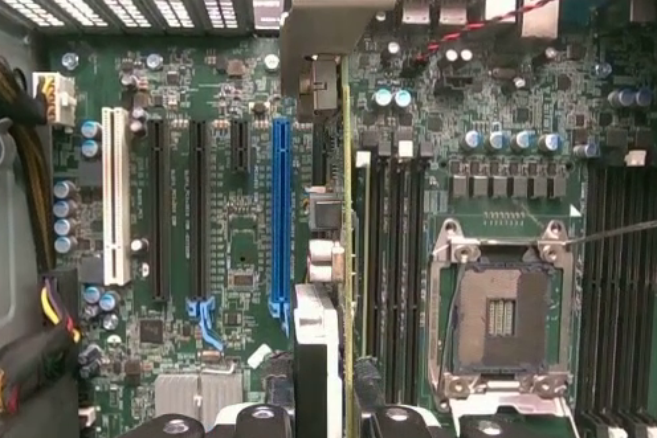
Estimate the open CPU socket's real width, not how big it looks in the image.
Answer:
Around 3.0 inches, I'd say.
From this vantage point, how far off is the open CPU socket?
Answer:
The depth is 10.8 inches.
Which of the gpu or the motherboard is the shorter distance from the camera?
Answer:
I'd say the gpu.
